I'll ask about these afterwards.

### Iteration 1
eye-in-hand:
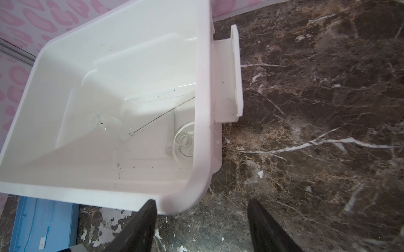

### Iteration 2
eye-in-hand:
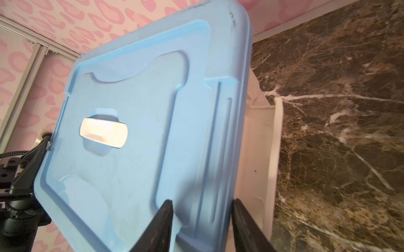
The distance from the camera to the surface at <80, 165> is seven inches.
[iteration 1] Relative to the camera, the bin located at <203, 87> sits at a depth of five inches.
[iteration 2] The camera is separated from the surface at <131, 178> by five inches.
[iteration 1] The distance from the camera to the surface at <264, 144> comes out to ten inches.
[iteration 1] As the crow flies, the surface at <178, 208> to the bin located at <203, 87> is three inches.
